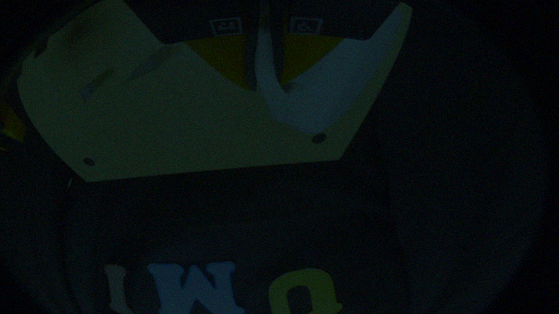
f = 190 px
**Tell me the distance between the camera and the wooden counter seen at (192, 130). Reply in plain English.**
I'd estimate 596 millimeters.

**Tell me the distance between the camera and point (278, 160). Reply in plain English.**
Close to 866 millimeters.

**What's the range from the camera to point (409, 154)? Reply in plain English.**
980 millimeters.

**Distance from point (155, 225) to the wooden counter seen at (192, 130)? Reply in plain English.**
Estimated: 658 millimeters.

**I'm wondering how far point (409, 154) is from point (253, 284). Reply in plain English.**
Roughly 1211 millimeters.

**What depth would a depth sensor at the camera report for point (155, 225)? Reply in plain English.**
Maybe 792 millimeters.

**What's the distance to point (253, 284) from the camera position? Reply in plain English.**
Point (253, 284) sits about 736 millimeters away.

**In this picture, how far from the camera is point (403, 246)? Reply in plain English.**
I'd estimate 943 millimeters.

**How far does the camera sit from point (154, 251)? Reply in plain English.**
711 millimeters from the camera.

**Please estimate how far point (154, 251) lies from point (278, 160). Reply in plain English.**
Around 849 millimeters.

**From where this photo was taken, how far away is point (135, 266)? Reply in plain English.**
Roughly 629 millimeters from the viewpoint.

